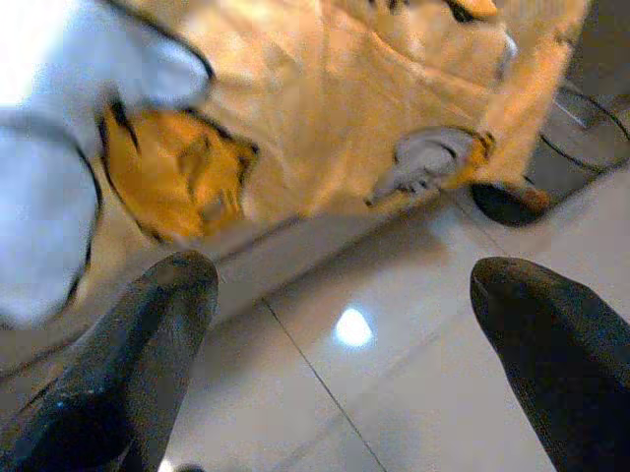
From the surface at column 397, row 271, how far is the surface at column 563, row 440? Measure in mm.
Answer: Around 765mm.
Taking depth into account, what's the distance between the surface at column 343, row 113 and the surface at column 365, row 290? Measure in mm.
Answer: Around 480mm.
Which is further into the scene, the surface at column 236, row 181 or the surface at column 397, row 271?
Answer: The surface at column 397, row 271.
